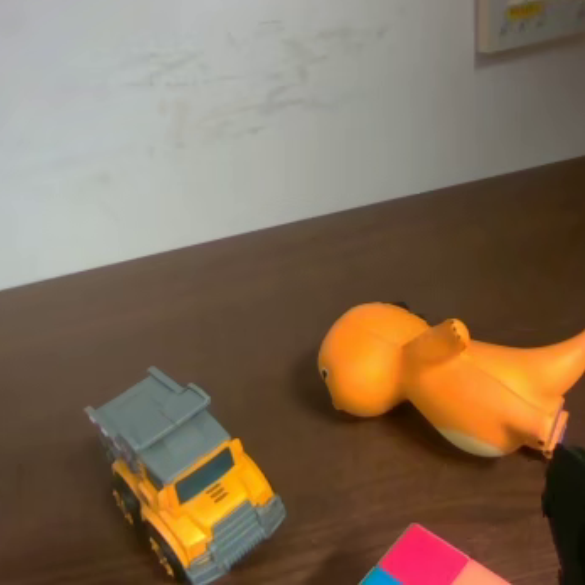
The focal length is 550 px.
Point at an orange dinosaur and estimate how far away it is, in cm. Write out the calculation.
Position in the image: (484, 388)
Endpoints: (319, 367), (564, 393)
Size in the image = √((564 - 319)² + (393 - 367)²) = 246 px
Actual size ≈ 13.0 cm
Distance from the camera = focal length · actual size / size in the image = 550 · 13.0 / 246 = 29.1 cm
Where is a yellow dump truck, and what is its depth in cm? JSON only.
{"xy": [193, 493], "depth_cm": 25.6}
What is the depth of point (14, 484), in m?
0.345
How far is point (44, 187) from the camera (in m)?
0.590
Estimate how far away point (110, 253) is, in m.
0.634
